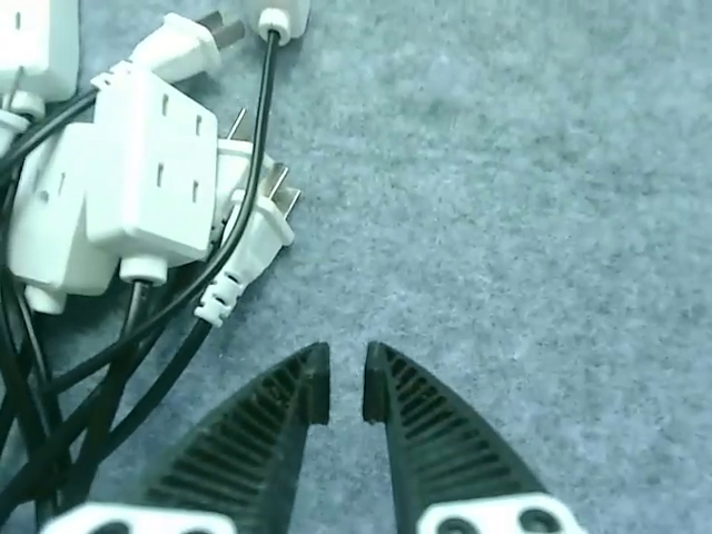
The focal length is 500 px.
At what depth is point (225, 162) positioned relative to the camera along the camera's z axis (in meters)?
0.159

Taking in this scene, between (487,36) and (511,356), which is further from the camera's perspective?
(487,36)

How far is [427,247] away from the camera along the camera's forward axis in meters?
0.169

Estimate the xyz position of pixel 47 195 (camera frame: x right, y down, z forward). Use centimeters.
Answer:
(-9.6, -2.2, 15.0)

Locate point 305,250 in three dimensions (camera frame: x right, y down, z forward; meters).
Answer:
(-0.021, -0.006, 0.168)

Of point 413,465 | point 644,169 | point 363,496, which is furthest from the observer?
point 644,169

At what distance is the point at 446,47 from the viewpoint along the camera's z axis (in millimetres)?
184

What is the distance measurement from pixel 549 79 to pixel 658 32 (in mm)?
47

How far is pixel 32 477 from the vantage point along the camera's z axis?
0.126m

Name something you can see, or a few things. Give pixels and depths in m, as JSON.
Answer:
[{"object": "socket block", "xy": [149, 184], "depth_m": 0.138}]

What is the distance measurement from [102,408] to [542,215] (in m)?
0.146

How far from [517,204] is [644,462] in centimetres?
9.2

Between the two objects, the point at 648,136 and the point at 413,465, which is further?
the point at 648,136

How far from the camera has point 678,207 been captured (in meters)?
0.175

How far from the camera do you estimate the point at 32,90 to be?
16.8 cm

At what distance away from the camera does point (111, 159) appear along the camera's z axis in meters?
0.141

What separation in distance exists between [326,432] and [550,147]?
0.123m

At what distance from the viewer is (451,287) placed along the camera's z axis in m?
0.167
